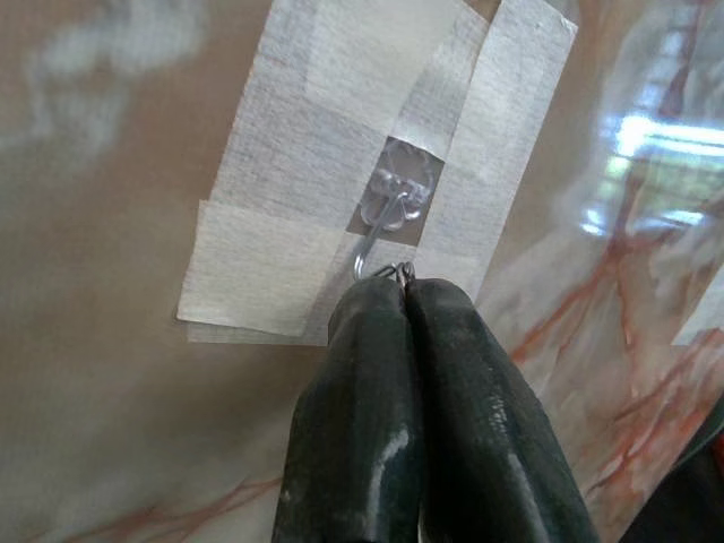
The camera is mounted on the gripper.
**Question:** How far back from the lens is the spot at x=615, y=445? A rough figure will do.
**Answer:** 30 centimeters.

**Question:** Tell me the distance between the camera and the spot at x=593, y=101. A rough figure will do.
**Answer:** 14 centimeters.

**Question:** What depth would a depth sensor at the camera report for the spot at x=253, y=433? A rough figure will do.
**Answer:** 12 centimeters.

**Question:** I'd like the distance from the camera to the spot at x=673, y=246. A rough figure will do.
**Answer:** 22 centimeters.

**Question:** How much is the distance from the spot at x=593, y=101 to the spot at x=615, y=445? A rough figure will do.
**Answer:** 26 centimeters.

